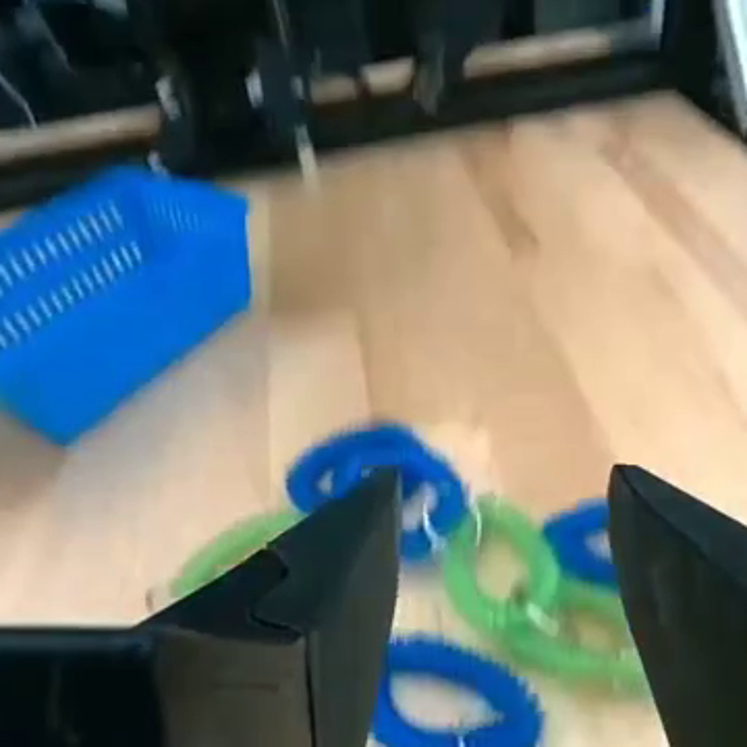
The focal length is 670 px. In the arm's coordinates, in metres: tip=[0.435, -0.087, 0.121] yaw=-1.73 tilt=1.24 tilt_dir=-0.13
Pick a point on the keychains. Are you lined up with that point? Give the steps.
Keychains: pixel (467, 588)
Where the gripper would land if lowered vertically: below the image
Gap right in the image ≈ -0.017 m
Gap up in the image ≈ 0.060 m
Image right, in the arm's axes = (cos(yaw), sin(yaw)) = (cos(-1.73), sin(-1.73)) = (-0.159, -0.987)
Image up, in the arm's axes = (-sin(yaw), cos(yaw)) = (0.987, -0.159)
Move = gap right × image right + gap up × image up = -0.017 × (-0.159, -0.987) + 0.060 × (0.987, -0.159) = (0.062, 0.007) m
Target = tip + move = (0.435, -0.087) + (0.062, 0.007) = (0.497, -0.080) m
Distance to move = √(0.062² + 0.007²) = 0.062 m
Lined up (within 0.02 m)? 0.062 ≥ 0.02, so no
